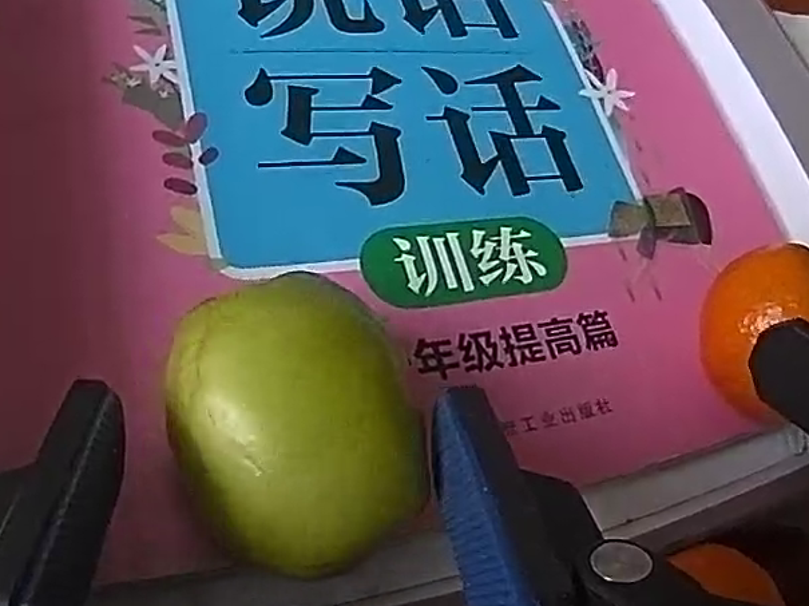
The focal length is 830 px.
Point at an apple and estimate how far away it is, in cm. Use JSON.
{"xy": [286, 427], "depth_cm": 10.7}
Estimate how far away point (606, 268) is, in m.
0.187
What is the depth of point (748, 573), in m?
0.112
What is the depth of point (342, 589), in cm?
11.4
